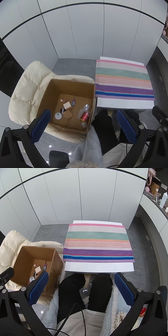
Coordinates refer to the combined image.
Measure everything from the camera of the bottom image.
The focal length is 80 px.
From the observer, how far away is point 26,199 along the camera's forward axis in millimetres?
847

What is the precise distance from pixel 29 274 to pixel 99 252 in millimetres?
628

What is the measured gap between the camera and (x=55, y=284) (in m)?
0.46

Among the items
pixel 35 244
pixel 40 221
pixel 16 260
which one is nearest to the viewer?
pixel 16 260

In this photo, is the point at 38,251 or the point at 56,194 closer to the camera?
the point at 38,251

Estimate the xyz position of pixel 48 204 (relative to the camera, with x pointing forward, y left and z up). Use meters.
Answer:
(1.046, 0.579, 0.778)

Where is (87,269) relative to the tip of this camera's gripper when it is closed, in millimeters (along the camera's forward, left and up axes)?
(431, -28, -96)

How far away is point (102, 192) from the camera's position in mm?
829

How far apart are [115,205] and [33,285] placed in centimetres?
128.0

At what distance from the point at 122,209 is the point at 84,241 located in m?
0.89

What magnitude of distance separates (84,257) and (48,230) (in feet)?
3.69

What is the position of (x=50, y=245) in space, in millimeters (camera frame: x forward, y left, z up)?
(596, 267, 54)

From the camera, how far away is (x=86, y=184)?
0.75m

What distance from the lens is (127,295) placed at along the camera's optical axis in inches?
2.80

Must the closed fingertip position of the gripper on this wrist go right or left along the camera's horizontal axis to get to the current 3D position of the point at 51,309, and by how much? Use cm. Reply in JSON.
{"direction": "left", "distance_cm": 14.2}

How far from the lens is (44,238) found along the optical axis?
1290 mm

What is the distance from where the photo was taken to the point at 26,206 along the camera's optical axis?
2.984ft

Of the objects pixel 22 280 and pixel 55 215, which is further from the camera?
pixel 55 215

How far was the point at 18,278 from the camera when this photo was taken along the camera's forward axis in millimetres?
414

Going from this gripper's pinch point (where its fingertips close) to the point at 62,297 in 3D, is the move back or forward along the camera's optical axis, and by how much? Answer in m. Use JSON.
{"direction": "forward", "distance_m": 0.248}

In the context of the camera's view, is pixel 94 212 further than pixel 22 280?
Yes

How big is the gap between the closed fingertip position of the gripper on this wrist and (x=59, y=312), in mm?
334

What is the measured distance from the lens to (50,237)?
4.236 feet

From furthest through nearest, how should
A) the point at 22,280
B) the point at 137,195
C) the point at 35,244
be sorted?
1. the point at 137,195
2. the point at 35,244
3. the point at 22,280

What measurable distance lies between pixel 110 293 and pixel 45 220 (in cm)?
159.1

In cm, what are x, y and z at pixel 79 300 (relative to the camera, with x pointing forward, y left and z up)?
(39.4, 2.4, -27.7)

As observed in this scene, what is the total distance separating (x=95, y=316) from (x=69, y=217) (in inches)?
54.79
